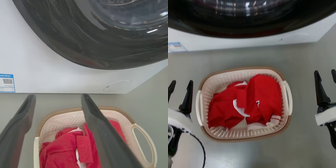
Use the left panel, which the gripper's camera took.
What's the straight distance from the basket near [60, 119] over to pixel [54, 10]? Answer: 27.1 centimeters
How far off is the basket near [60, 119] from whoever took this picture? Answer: 32.7 centimeters
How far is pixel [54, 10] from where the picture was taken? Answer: 17.1 centimeters
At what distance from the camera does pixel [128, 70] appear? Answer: 42.4 centimeters
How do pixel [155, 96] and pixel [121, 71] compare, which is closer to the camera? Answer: pixel [121, 71]
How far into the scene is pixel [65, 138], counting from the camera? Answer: 32.4 centimeters
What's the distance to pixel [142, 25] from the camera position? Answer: 26.3 centimeters
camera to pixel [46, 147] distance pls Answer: 30.2 centimeters
